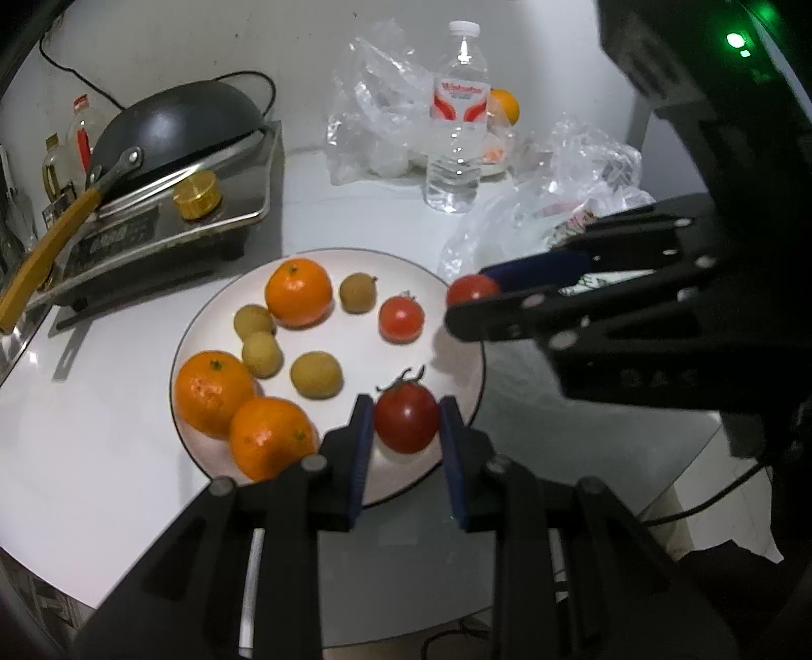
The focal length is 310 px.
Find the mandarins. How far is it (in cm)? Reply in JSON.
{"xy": [299, 291], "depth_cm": 17.5}
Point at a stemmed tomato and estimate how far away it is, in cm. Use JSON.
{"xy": [406, 417], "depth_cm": 10.7}
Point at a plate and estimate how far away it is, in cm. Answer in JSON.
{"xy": [213, 329], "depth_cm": 17.2}
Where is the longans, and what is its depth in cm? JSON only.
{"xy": [316, 375], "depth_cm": 14.8}
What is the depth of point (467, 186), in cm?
31.8
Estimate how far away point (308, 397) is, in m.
0.15
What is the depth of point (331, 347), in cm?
18.8
